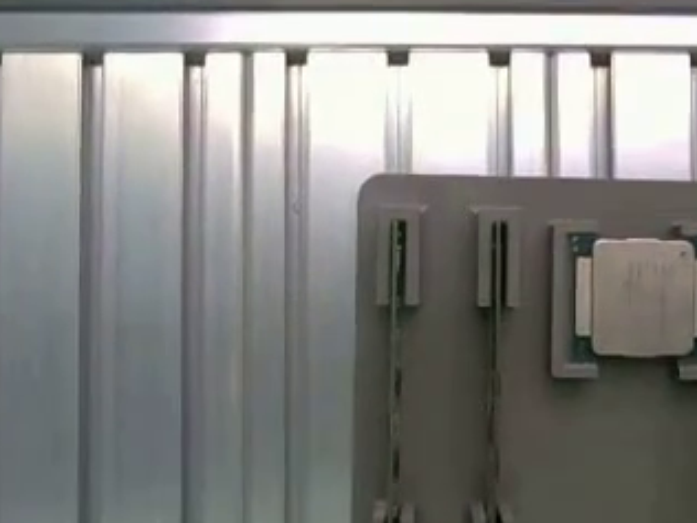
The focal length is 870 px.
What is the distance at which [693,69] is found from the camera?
0.334 metres

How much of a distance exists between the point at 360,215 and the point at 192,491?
0.404 feet

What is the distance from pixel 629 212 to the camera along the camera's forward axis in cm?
32.4

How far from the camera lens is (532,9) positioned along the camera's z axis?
0.339m

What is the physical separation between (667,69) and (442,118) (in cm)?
9.1

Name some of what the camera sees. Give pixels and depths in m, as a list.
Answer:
- grey holder [620, 475]: 0.319 m
- square silver processor chip [642, 299]: 0.308 m

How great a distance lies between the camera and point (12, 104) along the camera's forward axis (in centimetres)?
35.0

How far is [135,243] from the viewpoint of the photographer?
344 mm

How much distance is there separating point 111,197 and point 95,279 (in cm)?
3.2

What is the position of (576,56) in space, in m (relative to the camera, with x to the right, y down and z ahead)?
(0.090, -0.081, 0.335)

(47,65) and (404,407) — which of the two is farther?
(47,65)

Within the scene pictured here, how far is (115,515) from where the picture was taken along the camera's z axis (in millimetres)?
341

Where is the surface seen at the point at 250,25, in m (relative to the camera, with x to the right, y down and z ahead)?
(-0.037, -0.092, 0.344)

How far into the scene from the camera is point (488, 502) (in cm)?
31.6

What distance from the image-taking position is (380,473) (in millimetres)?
327

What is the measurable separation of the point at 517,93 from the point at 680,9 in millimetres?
75

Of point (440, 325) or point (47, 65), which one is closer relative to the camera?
point (440, 325)
